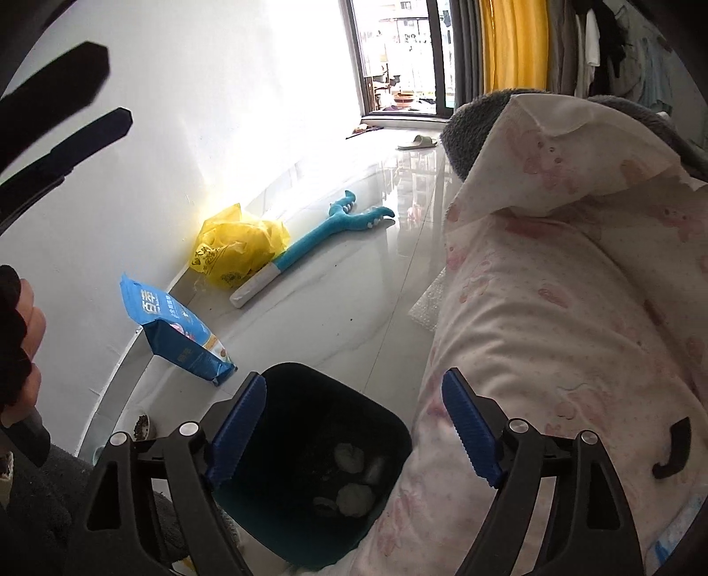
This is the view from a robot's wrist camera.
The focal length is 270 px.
**Question:** Where in the image can you see the black trash bin?
**Answer:** column 309, row 465

